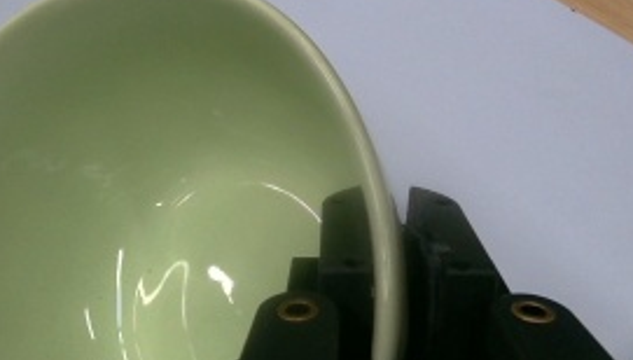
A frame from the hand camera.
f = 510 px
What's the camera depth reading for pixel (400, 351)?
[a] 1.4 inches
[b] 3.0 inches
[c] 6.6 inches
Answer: b
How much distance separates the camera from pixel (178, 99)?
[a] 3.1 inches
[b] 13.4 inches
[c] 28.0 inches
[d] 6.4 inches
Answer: d
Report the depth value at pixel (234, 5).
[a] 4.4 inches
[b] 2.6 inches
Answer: a
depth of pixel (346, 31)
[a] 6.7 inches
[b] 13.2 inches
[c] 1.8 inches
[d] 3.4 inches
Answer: b
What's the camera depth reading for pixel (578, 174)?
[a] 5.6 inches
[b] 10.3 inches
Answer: b
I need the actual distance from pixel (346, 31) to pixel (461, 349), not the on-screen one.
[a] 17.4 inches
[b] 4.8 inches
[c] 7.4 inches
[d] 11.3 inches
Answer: d
